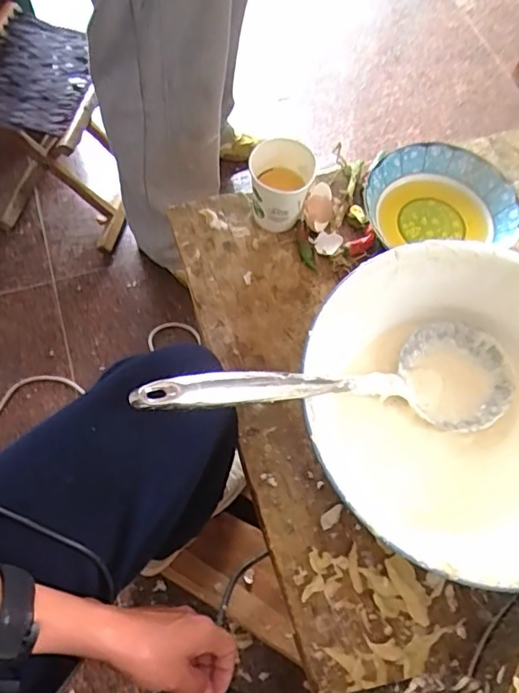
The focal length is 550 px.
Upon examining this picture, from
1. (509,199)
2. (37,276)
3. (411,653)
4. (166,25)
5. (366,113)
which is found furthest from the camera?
(366,113)

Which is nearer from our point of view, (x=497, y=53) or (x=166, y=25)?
(x=166, y=25)

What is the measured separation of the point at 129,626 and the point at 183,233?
1.328 feet

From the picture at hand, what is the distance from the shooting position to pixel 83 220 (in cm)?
120.8

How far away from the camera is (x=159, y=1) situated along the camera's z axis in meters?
0.715

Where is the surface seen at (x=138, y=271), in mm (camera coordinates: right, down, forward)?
(-258, -158, 1158)

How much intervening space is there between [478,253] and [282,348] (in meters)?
0.211

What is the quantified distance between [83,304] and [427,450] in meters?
0.799

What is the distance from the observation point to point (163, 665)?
397mm

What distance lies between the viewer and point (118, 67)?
76.2cm

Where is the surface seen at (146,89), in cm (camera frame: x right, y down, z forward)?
(-16.8, -38.3, 81.4)

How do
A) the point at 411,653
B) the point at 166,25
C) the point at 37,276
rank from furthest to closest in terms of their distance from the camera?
the point at 37,276, the point at 166,25, the point at 411,653

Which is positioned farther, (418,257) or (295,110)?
(295,110)

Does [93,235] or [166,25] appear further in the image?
[93,235]

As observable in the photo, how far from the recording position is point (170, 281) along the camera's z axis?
3.718 feet

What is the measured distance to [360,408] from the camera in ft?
1.737

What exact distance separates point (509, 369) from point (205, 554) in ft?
1.721

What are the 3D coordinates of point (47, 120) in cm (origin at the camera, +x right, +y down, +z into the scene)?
(-36.3, -38.5, 93.3)

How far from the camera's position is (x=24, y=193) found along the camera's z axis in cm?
122.0

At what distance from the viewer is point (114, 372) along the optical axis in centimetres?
46.1

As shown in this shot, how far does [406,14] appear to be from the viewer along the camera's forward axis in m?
1.682

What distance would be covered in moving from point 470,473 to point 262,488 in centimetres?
20.1

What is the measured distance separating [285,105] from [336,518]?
124.3 centimetres
